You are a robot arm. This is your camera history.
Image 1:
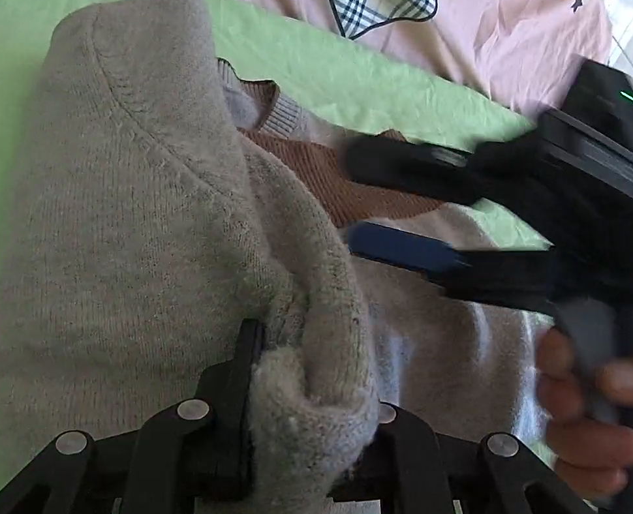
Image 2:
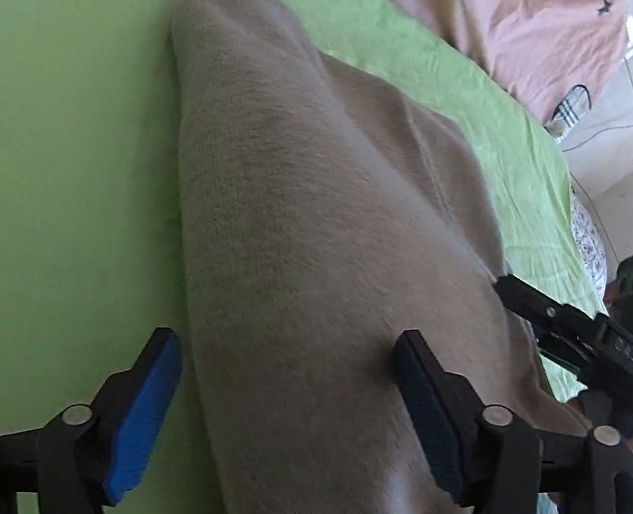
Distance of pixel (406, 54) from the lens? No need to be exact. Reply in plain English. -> That's 401 mm.
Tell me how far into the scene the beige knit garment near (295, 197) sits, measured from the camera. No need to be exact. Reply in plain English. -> Estimated at 135 mm.
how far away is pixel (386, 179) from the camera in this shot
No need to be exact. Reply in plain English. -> The depth is 170 mm.
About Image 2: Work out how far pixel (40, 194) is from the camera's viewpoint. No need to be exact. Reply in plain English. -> About 121 mm.
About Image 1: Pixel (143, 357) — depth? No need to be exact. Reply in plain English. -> Pixel (143, 357) sits about 114 mm away.
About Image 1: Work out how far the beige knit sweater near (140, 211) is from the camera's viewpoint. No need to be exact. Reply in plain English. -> Estimated at 125 mm.
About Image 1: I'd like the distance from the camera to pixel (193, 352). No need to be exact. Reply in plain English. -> That's 115 mm.
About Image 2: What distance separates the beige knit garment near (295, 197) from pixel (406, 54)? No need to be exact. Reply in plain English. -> Around 352 mm.
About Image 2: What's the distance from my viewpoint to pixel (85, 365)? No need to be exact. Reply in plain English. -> I'd say 116 mm.
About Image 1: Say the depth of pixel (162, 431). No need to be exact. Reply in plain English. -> The camera is 72 mm from pixel (162, 431).
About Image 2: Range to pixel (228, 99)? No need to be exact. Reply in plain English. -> The camera is 152 mm from pixel (228, 99).
